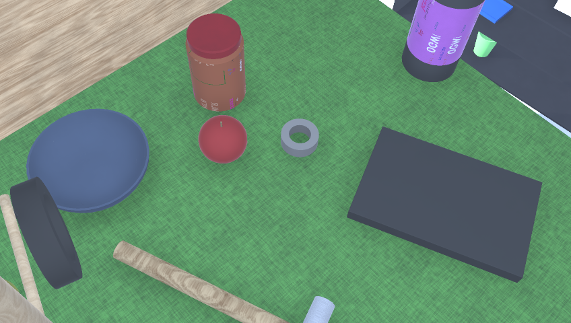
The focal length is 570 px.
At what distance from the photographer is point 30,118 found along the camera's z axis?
3.709 feet

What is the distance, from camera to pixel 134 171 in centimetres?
79.1

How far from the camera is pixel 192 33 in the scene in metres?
0.767

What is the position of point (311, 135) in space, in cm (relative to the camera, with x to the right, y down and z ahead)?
(3.7, -3.7, 82.3)

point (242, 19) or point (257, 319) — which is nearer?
point (257, 319)

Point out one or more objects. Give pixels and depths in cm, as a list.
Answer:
- bowl [89, 159]: 80.7 cm
- box [448, 203]: 77.0 cm

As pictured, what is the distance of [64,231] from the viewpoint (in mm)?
599

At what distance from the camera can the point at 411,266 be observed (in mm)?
744

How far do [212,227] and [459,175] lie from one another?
0.348 meters

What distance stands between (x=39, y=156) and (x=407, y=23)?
2.035ft

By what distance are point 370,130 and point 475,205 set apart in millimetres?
187

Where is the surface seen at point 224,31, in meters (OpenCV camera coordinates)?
(-0.082, -0.175, 0.770)

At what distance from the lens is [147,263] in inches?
27.84

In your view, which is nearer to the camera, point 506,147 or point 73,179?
point 73,179

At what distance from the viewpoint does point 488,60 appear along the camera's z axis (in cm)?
180.4

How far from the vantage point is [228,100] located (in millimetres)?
839

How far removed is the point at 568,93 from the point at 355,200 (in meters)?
1.274

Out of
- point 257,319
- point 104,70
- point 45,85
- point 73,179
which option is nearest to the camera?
point 257,319
